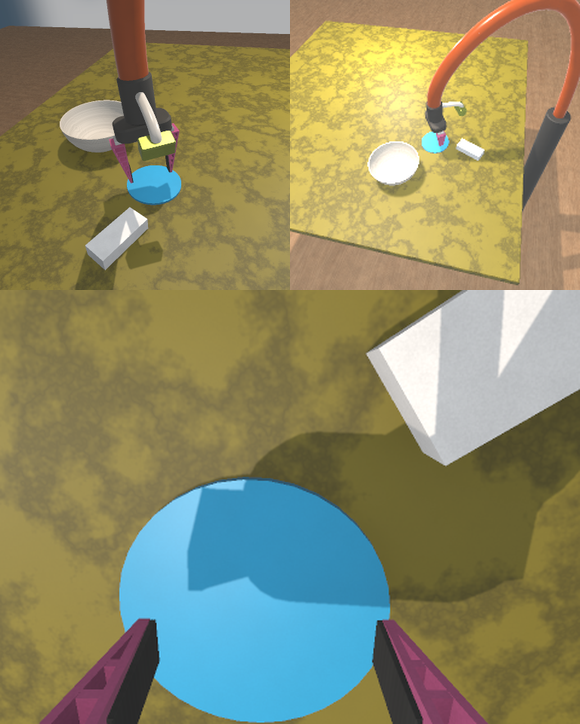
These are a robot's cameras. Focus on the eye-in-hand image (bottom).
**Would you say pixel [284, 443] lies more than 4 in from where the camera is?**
yes

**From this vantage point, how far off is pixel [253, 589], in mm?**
Around 150 mm.

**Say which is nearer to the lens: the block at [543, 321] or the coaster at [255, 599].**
The block, by the look of it.

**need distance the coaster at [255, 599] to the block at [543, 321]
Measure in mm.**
About 121 mm.

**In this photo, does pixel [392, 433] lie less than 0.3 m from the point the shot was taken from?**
yes

